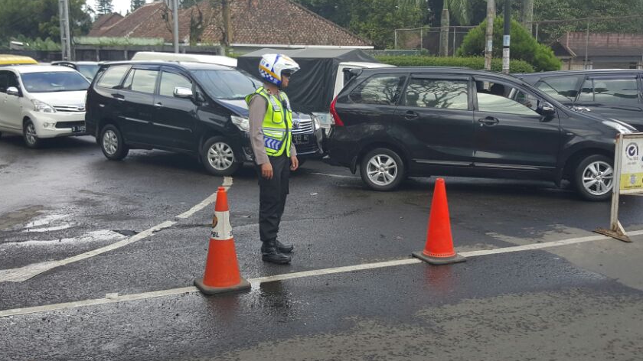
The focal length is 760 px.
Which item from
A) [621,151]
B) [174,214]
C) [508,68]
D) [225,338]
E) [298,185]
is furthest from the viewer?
[508,68]

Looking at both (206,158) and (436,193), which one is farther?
(206,158)

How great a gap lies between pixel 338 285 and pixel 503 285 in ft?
4.55

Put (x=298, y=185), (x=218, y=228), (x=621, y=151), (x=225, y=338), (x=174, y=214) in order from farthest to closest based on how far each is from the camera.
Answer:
(x=298, y=185) → (x=174, y=214) → (x=621, y=151) → (x=218, y=228) → (x=225, y=338)

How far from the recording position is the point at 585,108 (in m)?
12.1

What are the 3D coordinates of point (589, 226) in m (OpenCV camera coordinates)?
(3.07, 0.52, 8.49)

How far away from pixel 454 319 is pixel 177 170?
333 inches

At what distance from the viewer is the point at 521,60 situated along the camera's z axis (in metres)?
24.5

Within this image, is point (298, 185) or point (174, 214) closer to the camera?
point (174, 214)

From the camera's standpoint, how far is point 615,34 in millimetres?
40259

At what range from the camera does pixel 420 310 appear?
5721mm

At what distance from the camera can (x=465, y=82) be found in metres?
10.5

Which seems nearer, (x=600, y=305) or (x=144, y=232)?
(x=600, y=305)

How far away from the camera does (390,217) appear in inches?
355

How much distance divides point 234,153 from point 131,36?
143 feet

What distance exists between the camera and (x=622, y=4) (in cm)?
4564

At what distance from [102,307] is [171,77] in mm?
7898

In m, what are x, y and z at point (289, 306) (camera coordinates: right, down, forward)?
(-0.24, 0.97, 5.88)

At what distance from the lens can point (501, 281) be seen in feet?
21.0

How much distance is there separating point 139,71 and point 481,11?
3583 cm

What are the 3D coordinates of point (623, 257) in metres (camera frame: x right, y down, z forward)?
(2.91, 0.74, 7.12)

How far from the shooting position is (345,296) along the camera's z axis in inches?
239

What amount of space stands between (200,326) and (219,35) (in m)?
40.1
